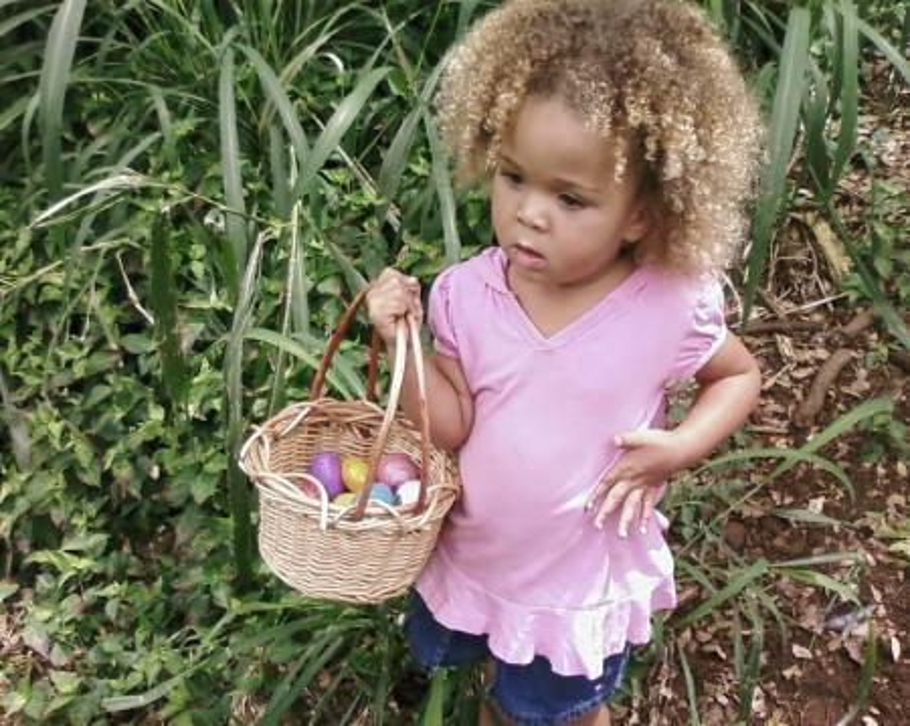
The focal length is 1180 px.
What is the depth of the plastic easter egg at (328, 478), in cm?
164.9
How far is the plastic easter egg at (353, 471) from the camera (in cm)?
164.8
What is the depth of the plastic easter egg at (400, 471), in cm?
164.5
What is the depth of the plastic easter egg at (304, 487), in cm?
159.4
